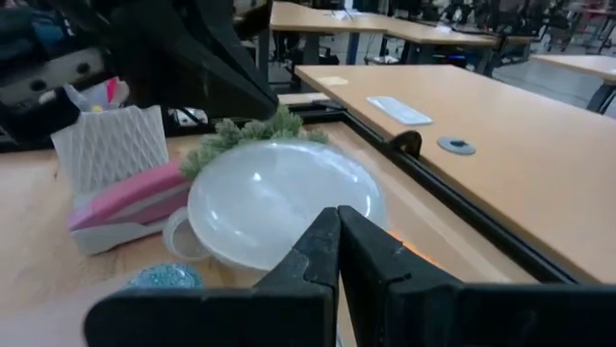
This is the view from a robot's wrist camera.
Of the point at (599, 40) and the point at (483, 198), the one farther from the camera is the point at (599, 40).
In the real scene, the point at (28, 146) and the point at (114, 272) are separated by 31.7 centimetres, point to point.
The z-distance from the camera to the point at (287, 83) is 298.3 centimetres.
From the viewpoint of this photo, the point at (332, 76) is 98.3 centimetres away.
